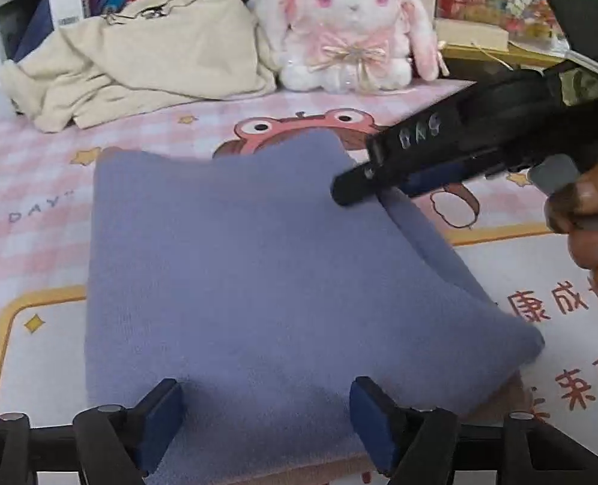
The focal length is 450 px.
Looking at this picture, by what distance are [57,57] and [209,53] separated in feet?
0.592

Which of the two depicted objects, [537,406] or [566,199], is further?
[537,406]

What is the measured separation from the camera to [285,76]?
0.484m

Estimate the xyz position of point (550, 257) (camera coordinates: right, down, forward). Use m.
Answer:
(0.185, 0.008, 0.293)

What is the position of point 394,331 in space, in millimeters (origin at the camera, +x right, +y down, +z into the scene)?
(40, 36, 181)

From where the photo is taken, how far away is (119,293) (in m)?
0.180

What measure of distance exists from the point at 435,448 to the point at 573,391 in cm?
18.8

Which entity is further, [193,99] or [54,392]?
[193,99]

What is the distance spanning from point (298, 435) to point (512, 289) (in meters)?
0.189

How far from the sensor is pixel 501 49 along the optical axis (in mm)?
573

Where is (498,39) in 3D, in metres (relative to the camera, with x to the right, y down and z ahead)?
(0.296, -0.304, 0.569)

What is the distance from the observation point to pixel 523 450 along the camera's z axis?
7.4cm

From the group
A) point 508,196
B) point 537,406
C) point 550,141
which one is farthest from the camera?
point 508,196

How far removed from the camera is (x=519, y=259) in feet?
0.950

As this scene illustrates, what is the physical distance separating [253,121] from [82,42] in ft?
0.766

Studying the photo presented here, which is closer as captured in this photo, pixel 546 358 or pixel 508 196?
pixel 546 358

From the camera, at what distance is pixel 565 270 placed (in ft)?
0.928

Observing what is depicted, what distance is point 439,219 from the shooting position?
0.321 metres

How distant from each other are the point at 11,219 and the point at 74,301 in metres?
0.134

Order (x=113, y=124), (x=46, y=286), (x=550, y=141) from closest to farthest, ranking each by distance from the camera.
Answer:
1. (x=550, y=141)
2. (x=46, y=286)
3. (x=113, y=124)

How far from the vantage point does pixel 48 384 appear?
0.206m

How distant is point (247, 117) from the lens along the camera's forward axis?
1.455 ft

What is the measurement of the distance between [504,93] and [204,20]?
16.99 inches
